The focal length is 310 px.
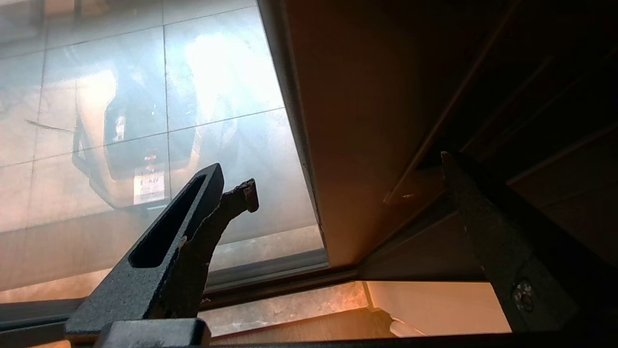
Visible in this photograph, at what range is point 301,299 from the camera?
3.940 feet

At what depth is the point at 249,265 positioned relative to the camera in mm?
1195

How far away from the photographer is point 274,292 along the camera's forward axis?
3.912 feet

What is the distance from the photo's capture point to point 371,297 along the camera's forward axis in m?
1.16

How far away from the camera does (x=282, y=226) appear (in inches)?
49.76

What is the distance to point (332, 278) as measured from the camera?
1.22 metres

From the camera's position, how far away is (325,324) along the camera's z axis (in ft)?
3.77

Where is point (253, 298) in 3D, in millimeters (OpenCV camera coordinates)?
(-221, 464, 1187)

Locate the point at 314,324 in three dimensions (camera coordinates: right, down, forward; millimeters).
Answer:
(12, 543, 1147)

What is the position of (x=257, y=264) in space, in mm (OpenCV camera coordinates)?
(-208, 336, 1198)

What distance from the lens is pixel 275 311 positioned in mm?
1181

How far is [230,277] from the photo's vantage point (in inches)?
45.80
